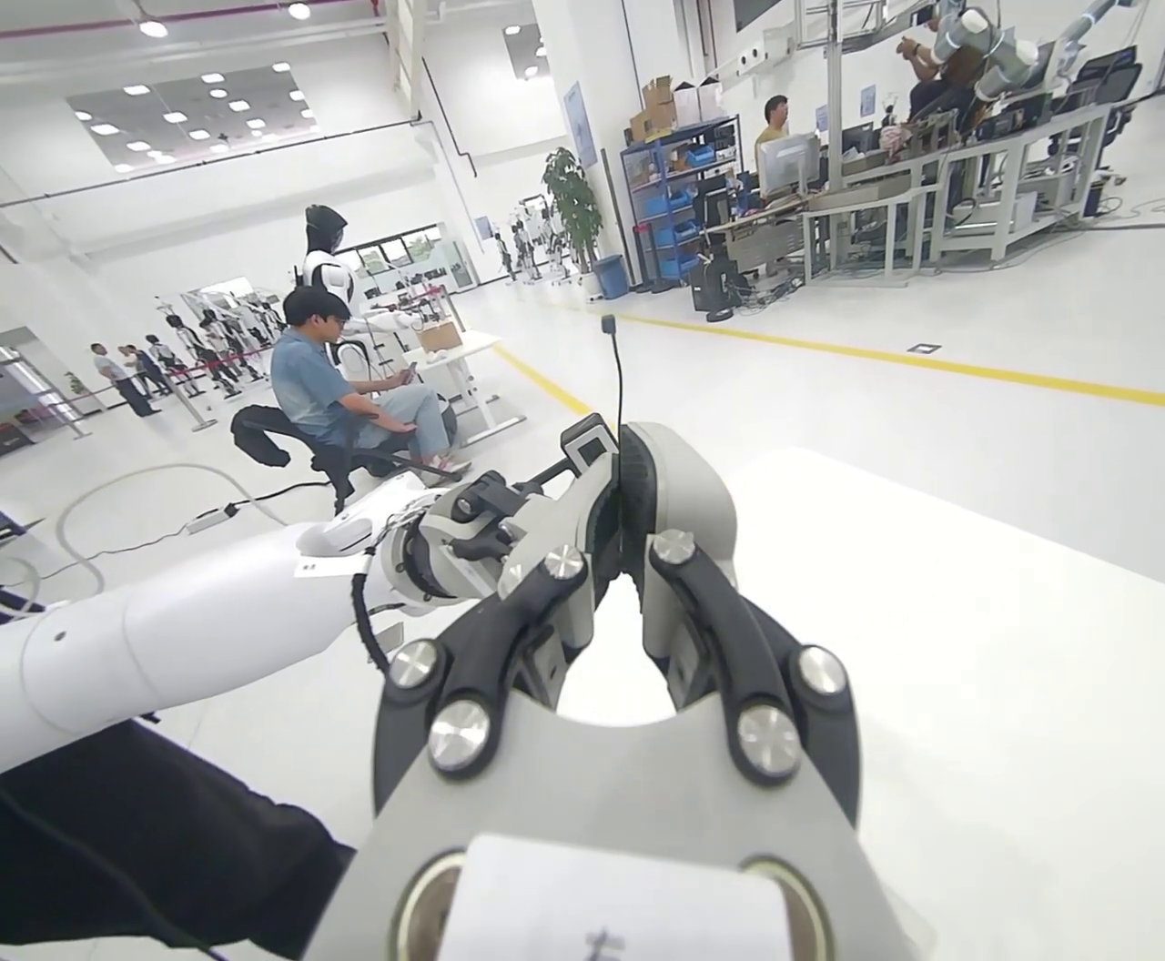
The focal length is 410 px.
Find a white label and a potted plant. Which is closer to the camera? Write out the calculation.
White label: at (528, 899), depth ≈ 4.5 cm
Potted plant: at (564, 175), depth ≈ 519.0 cm
Comparison: 4.5 < 519.0
Answer: white label
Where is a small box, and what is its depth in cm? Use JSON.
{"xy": [442, 335], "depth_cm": 279.8}
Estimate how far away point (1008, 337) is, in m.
2.189
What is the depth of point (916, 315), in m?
2.734
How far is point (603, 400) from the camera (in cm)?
294.6
